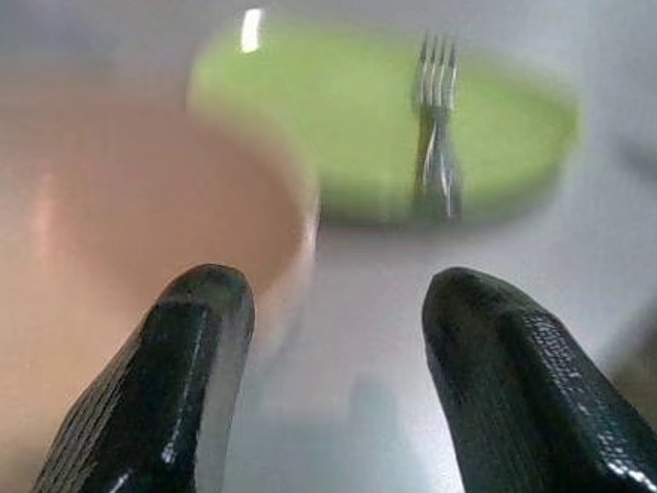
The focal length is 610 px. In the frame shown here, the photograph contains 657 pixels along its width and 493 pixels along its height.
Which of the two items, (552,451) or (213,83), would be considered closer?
(552,451)

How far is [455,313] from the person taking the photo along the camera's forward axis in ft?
0.298

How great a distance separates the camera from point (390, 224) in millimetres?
253

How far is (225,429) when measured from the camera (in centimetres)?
8.1

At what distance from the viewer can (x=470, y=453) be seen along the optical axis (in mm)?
82

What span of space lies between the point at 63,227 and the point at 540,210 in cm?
20.0

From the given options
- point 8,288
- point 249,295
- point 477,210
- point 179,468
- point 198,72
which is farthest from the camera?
point 198,72

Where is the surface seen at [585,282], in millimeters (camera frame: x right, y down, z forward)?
(100, 14, 243)

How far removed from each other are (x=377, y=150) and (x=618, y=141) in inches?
5.55

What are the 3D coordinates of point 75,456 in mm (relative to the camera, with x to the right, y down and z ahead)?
(-25, 21, 59)

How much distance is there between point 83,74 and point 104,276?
0.628 feet

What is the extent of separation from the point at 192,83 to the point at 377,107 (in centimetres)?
10.3

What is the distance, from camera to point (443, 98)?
35.3cm

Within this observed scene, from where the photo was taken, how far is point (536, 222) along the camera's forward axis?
26.9 centimetres

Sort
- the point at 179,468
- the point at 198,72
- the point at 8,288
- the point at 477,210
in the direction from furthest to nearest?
the point at 198,72 > the point at 477,210 > the point at 8,288 > the point at 179,468

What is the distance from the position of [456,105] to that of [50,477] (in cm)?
32.0

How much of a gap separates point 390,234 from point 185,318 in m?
0.179

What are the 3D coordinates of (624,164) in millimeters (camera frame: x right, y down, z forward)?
(151, -42, 320)

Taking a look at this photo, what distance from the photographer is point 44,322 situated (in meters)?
0.185

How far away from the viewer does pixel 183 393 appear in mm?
64

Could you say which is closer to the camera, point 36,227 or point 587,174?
point 36,227

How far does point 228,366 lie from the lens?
81 mm

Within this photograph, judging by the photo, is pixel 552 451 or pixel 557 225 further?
pixel 557 225
